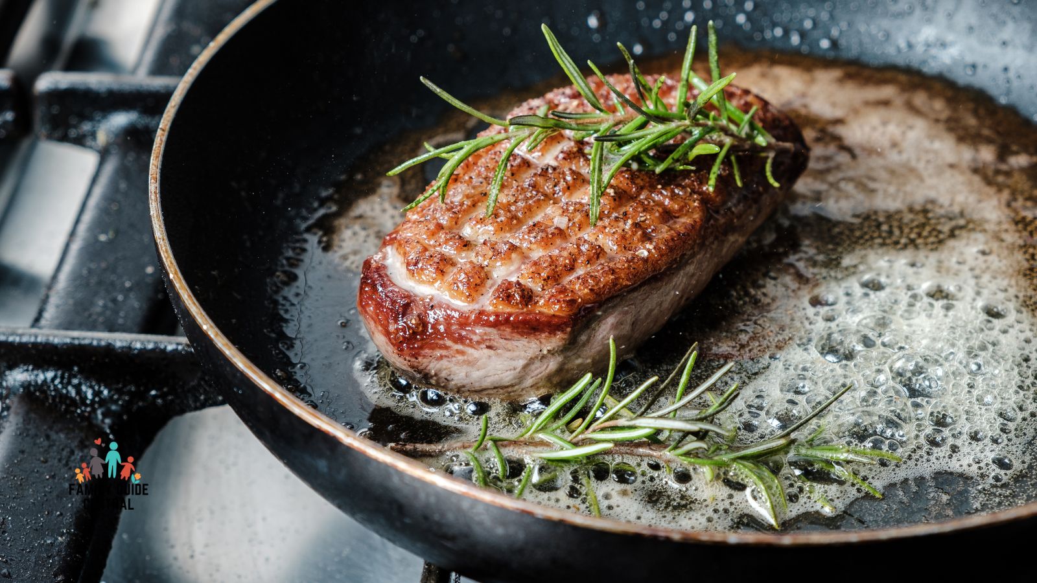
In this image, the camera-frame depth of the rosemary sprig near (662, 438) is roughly 36 cm.
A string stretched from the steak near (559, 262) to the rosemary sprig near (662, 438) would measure 5 cm.
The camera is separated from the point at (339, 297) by 42 cm.
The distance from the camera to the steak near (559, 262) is 38 cm.
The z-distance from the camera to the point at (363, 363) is 40 cm.
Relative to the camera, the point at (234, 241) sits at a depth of 41 cm.
